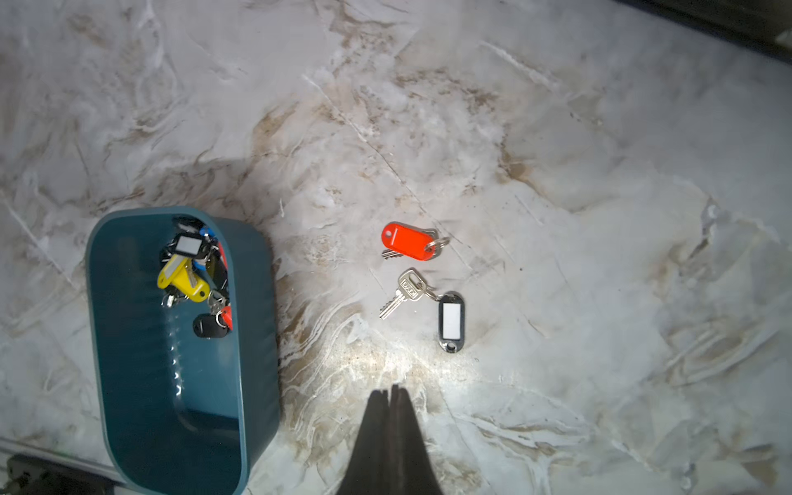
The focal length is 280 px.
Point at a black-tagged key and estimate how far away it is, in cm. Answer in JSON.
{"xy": [452, 305], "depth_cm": 23.8}
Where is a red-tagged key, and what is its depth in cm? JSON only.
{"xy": [408, 241], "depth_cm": 24.2}
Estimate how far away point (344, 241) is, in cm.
26.1
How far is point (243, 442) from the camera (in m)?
0.22
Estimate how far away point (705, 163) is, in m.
0.19
